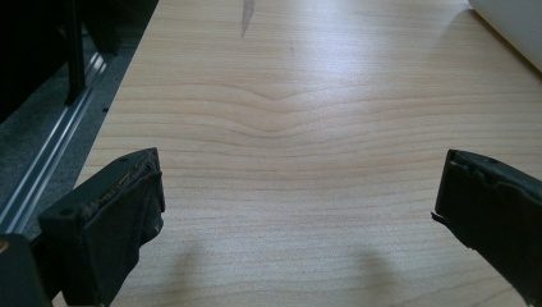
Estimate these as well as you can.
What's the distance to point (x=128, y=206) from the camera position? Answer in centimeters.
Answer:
The distance from the camera to point (x=128, y=206) is 7.0 cm.
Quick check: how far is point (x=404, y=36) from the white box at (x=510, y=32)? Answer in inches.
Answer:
Measured point to point, point (x=404, y=36) and the white box at (x=510, y=32) are 3.0 in apart.
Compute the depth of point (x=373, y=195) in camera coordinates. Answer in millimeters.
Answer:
Seen from the camera, point (x=373, y=195) lies at a depth of 126 mm.
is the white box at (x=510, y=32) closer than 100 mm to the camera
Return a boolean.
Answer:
False
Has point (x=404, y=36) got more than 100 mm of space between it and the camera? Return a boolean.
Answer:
True
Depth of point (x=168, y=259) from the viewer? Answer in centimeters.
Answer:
From where the picture was taken, point (x=168, y=259) is about 10.4 cm away.
